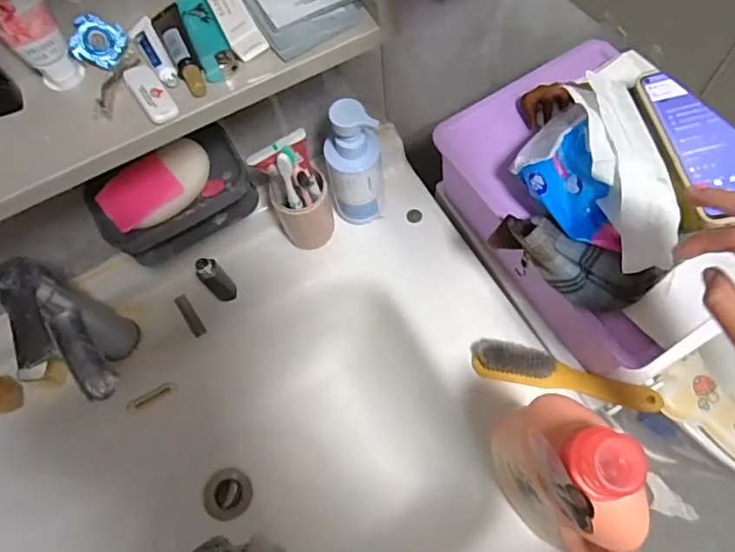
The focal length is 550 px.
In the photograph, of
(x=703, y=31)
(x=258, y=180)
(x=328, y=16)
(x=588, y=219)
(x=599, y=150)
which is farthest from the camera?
(x=258, y=180)

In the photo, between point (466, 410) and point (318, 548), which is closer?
point (466, 410)

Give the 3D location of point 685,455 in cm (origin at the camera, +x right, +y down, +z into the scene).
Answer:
(69.7, 39.2, 117.8)

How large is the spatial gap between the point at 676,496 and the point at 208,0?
1.370 metres

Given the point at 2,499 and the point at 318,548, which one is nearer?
the point at 2,499

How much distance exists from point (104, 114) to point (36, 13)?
0.215 ft

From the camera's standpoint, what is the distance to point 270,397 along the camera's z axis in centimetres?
70.0

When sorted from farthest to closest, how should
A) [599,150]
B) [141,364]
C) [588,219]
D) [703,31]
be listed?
[141,364], [588,219], [599,150], [703,31]

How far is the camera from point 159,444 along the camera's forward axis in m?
0.659

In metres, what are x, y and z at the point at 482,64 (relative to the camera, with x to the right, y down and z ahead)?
(0.143, -0.262, 0.664)

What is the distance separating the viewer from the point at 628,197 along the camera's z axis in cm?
44.2

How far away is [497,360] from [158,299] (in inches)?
15.17

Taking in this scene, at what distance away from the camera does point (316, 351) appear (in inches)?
27.22

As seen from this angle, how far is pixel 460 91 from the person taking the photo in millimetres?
682

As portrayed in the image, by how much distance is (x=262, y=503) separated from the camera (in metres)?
0.693

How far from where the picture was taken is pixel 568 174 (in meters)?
0.484

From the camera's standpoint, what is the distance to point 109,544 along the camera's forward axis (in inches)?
24.69

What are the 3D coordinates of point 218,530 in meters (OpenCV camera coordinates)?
(-0.180, 0.307, 0.678)

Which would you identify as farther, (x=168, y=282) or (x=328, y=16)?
(x=168, y=282)

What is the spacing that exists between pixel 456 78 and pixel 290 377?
0.426m

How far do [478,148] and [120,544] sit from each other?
0.586 meters

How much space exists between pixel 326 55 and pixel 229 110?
3.07 inches

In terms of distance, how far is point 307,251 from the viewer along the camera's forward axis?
65.2 cm
